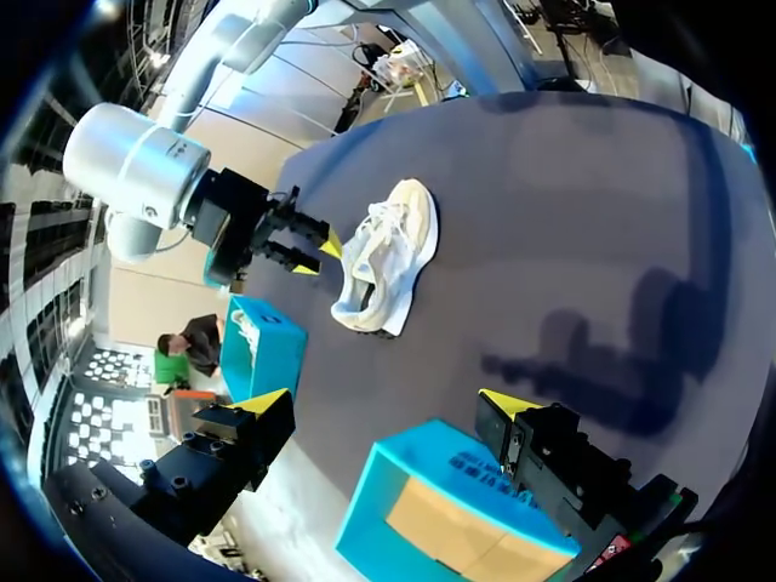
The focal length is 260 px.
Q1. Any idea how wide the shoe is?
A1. Best guess: 13.1 cm.

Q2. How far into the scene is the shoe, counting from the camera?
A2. Estimated at 38.3 cm.

